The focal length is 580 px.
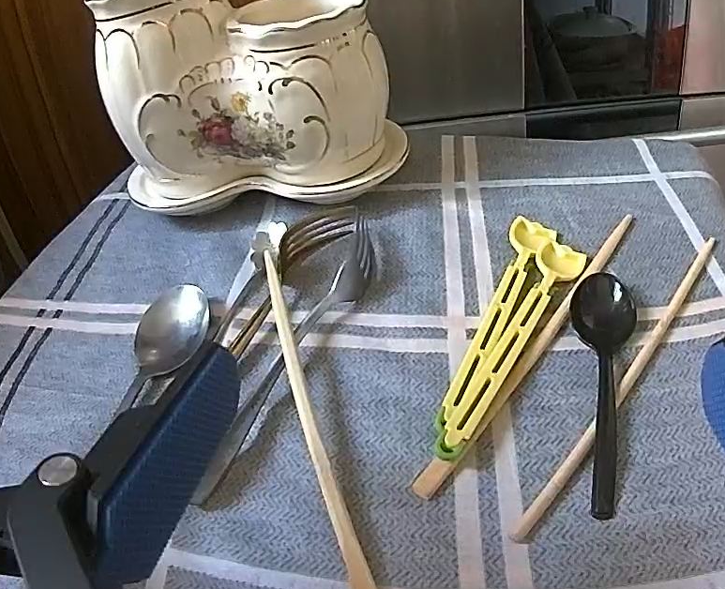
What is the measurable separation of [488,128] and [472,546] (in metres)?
0.50

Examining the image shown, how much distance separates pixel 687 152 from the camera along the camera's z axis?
0.34 m

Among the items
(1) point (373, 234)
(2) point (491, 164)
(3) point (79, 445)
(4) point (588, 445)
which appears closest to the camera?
(4) point (588, 445)

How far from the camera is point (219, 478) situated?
0.22 m

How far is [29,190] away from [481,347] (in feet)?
2.09

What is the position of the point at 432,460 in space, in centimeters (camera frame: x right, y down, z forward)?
(2.5, 6.4, 21.4)

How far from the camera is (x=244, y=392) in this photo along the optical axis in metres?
0.25

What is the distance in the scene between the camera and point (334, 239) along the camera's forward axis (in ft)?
1.07

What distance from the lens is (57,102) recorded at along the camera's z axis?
0.57 meters

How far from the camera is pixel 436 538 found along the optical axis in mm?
189

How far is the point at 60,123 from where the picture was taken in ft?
1.92

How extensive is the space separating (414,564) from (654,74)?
58.6cm

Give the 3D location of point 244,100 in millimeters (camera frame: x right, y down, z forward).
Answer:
(-67, -102, 297)

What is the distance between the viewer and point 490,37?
0.53 meters

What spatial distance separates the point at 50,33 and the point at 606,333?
603 millimetres

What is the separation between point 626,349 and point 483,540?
0.352 feet

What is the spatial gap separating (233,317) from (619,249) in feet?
0.66

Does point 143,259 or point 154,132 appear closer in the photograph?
point 154,132

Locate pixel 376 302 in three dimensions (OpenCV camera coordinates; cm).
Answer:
(0.7, 0.4, 28.5)

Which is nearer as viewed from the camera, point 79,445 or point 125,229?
point 79,445

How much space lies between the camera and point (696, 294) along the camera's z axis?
0.24m

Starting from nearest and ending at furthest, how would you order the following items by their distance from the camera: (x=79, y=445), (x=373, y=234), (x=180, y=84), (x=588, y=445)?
(x=588, y=445) < (x=79, y=445) < (x=180, y=84) < (x=373, y=234)
